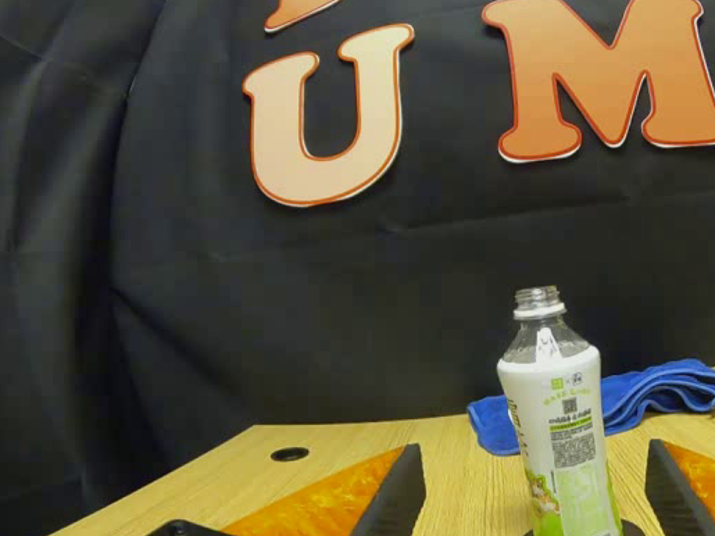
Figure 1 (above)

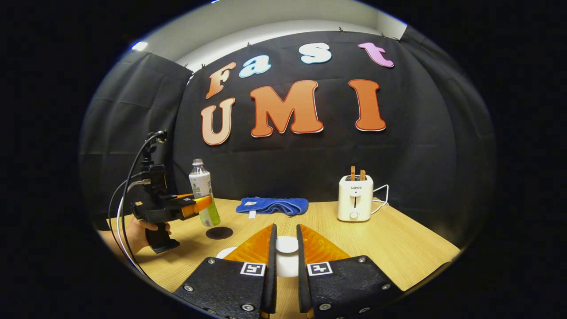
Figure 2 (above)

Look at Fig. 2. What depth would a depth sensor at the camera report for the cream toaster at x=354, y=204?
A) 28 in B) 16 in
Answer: B) 16 in
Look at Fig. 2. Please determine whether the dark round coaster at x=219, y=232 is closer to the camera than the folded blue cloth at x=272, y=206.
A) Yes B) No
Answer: A) Yes
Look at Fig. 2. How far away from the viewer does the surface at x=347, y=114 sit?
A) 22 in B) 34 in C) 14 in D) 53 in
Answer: A) 22 in
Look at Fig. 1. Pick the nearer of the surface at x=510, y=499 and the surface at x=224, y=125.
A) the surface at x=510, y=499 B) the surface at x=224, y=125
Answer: A) the surface at x=510, y=499
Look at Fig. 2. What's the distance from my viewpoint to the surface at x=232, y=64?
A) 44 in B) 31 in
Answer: B) 31 in
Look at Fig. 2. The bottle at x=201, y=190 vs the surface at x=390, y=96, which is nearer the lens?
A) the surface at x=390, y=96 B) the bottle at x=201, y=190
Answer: B) the bottle at x=201, y=190
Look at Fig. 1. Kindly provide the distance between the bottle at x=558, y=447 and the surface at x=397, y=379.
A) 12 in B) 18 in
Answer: B) 18 in
